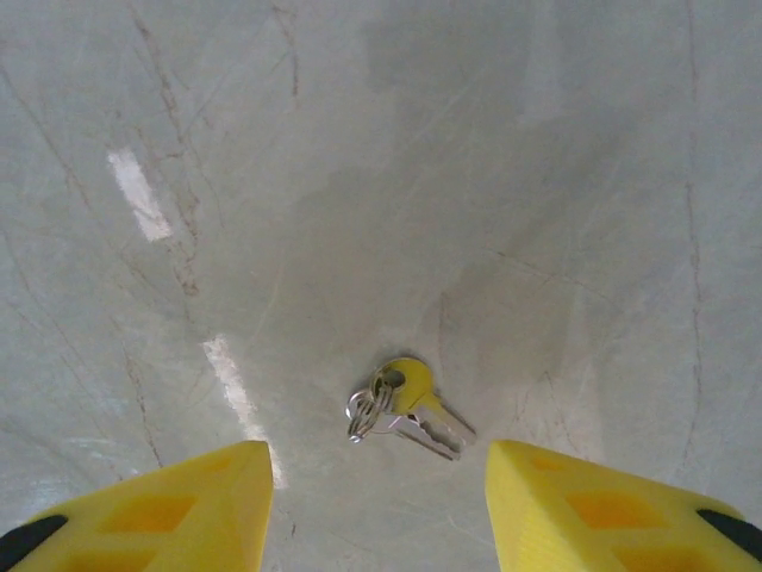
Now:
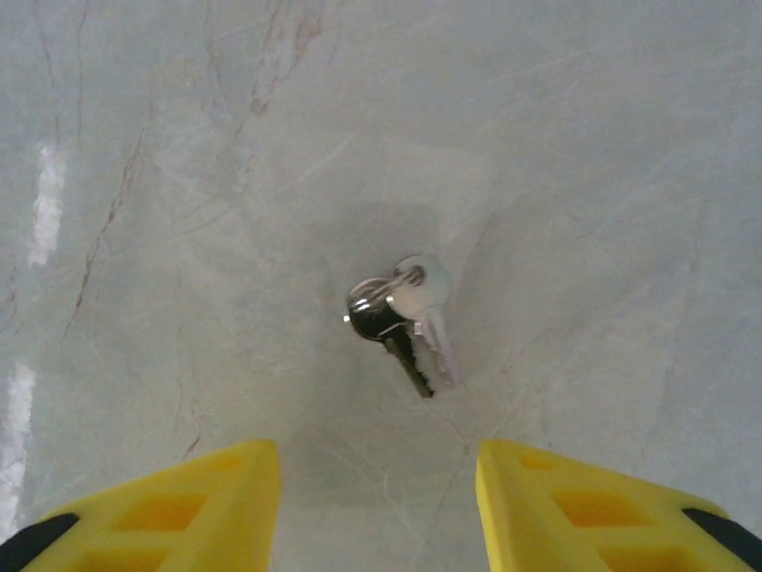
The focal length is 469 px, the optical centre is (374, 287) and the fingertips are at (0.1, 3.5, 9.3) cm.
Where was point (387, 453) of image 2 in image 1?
[442, 500]
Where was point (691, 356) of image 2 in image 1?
[717, 347]
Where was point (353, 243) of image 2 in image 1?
[329, 365]
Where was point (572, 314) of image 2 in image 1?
[565, 351]
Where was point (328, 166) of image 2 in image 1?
[273, 312]
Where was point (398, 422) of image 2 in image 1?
[440, 478]
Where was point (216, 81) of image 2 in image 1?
[145, 283]
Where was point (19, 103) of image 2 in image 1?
[32, 356]
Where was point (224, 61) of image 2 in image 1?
[140, 263]
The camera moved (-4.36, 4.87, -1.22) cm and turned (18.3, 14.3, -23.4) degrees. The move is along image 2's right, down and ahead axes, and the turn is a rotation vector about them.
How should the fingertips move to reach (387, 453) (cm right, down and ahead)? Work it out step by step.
In image 1: (442, 500)
Lens distortion: small
Without the rotation = (442, 500) rotated by (-18.3, -14.3, 23.4) degrees = (178, 710)
Shift in y = 710 − 453 = 257 px
Pixels from centre = 710 − 287 = 423 px
Depth = (focal length × move down − pixels from centre × move ahead) ÷ shift = (469 × 4.87 − 423 × (-1.22)) ÷ 257 = (2284.03 − (-516.06)) ÷ 257 = 2800.09 ÷ 257 = 10.9 cm
Right of the camera = (x − centre x) × depth ÷ focal length = (387 − 374) × 10.9 ÷ 469 = 0.3 cm
Down from the camera = (y − centre y) × depth ÷ focal length = (453 − 287) × 10.9 ÷ 469 = 3.9 cm
Offset = (right, down, depth) − fingertips = (0.3, 3.9, 10.9) − (0.1, 3.5, 9.3) = (0.2, 0.4, 1.6) cm
Between the fingers? maybe
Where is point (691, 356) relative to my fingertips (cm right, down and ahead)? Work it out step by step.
In image 1: (717, 347)
Lens distortion: small
Without the rotation = (717, 347) rotated by (-18.3, -14.3, 23.4) degrees = (517, 603)
Shift in y = 603 − 356 = 247 px
Pixels from centre = 603 − 287 = 316 px
Depth = (focal length × move down − pixels from centre × move ahead) ÷ shift = (469 × 4.87 − 316 × (-1.22)) ÷ 247 = (2284.03 − (-385.52)) ÷ 247 = 2669.55 ÷ 247 = 10.8 cm
Right of the camera = (x − centre x) × depth ÷ focal length = (691 − 374) × 10.8 ÷ 469 = 7.3 cm
Down from the camera = (y − centre y) × depth ÷ focal length = (356 − 287) × 10.8 ÷ 469 = 1.6 cm
Offset = (right, down, depth) − fingertips = (7.3, 1.6, 10.8) − (0.1, 3.5, 9.3) = (7.2, -1.9, 1.5) cm
Between the fingers? no
